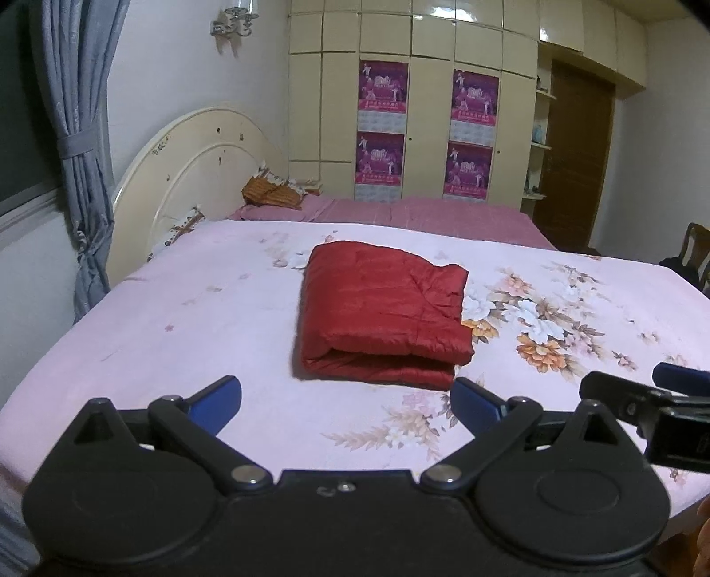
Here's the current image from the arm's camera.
1. Give me the depth of pixel [533, 198]. Round it. Reply in plain English.
Looks like 2.6 m.
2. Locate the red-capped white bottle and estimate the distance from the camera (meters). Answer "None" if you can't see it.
None
3. What is the distance between the pink floral bedsheet at pixel [178, 329] and pixel [531, 336], measured point to point? Round it. Reply in plain English. Answer "None" if you can't see it.
The distance is about 0.6 m.
4. Can you tell how far pixel [393, 136] is from the camera? Round it. Reply in plain English.
I'd estimate 2.4 m.
5. Locate the red padded garment and estimate the distance from the camera (meters). Answer "None" if you can't see it.
[382, 315], 0.4 m
6. At what distance from the camera does the brown door appear? Round it. Reply in plain English. Answer "None" if you can't see it.
I'd estimate 2.5 m.
7. Point to a cream curved headboard. Answer "None" if you can't see it.
[195, 178]
